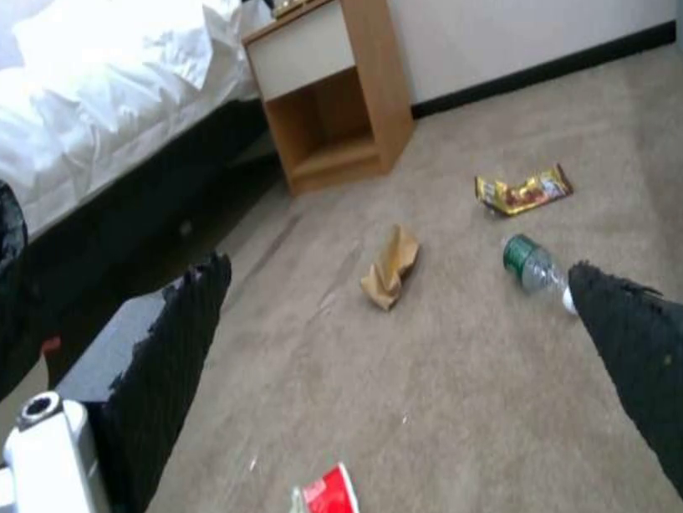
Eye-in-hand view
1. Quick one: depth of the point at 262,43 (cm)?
132.7
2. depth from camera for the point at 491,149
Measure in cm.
114.3
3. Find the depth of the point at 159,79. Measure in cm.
113.8
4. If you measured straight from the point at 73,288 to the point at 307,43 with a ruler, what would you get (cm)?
80.7
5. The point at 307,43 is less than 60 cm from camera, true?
no
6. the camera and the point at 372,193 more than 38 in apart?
yes
